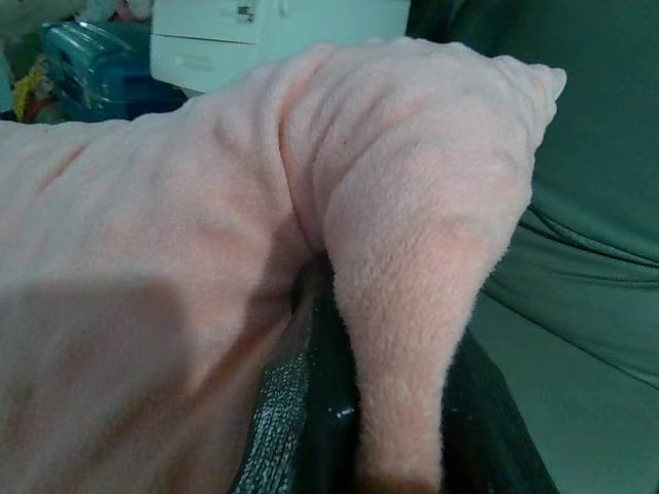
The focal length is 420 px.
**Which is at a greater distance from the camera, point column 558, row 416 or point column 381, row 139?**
point column 558, row 416

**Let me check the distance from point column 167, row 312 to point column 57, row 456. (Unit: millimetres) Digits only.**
34

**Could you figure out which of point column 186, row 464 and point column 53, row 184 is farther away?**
point column 53, row 184

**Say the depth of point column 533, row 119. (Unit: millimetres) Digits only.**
119

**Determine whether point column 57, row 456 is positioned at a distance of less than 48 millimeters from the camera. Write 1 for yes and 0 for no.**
0

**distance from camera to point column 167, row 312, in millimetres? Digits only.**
93

